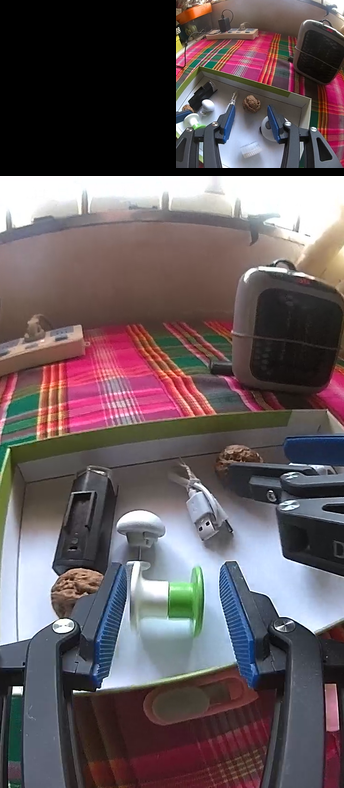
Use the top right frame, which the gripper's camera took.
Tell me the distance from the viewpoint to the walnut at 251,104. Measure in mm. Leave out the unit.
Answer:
129
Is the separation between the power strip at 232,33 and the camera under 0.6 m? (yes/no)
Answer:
Yes
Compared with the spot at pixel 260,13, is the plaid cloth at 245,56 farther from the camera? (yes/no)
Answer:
No
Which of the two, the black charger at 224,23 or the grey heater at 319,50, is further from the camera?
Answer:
black charger
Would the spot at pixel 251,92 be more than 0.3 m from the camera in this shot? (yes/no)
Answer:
No
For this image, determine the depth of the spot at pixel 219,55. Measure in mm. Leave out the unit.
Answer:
254
